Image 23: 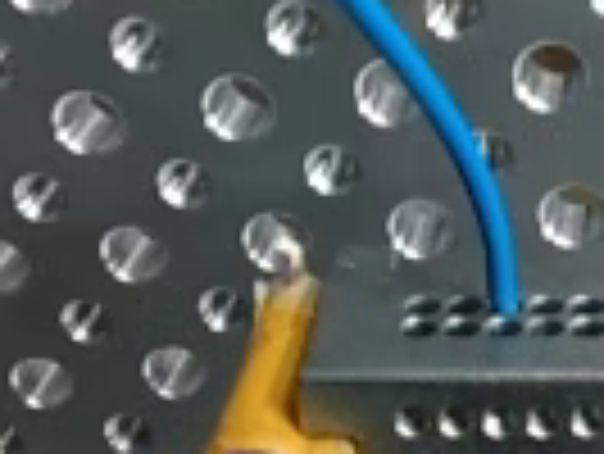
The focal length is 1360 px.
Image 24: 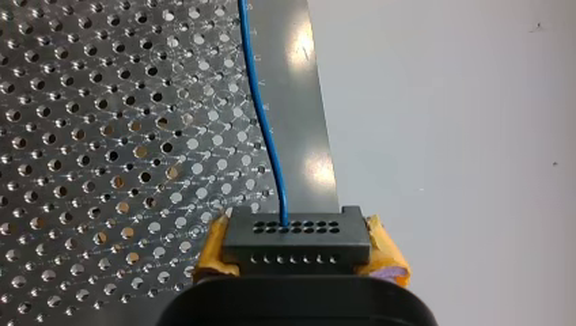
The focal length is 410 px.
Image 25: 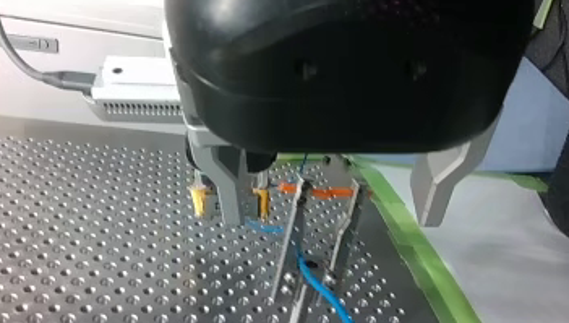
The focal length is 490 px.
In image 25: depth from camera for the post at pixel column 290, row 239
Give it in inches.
8 inches from the camera.
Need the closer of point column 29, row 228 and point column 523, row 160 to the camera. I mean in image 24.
That's point column 29, row 228.
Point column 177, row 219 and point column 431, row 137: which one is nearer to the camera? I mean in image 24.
Point column 177, row 219 is in front.
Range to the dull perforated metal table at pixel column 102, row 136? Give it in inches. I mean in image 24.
Looks like 12 inches.
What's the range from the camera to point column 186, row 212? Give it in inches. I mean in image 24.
The depth is 13 inches.
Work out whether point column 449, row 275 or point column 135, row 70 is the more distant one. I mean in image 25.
I think point column 449, row 275.
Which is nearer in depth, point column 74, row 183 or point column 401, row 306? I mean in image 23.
Point column 401, row 306 sits closer.
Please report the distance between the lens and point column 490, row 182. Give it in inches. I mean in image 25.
I'd say 29 inches.
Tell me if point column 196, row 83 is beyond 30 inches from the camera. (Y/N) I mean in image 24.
N
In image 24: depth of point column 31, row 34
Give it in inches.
12 inches or so.
